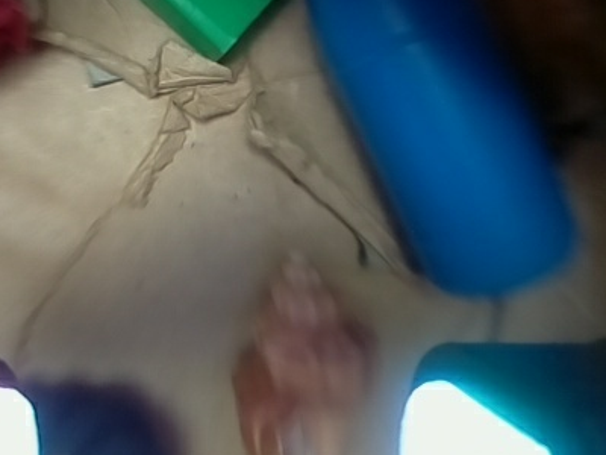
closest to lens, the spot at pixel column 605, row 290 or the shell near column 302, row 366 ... The shell near column 302, row 366.
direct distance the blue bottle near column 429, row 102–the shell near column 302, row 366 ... 7 centimeters.
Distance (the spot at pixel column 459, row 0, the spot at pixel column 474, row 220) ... 5 centimeters.
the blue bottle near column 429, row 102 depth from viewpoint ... 11 centimeters.
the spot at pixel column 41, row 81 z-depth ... 11 centimeters.
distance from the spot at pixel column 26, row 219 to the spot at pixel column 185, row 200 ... 4 centimeters.
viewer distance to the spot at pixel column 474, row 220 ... 11 centimeters.
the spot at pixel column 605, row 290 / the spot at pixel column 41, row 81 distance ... 16 centimeters.
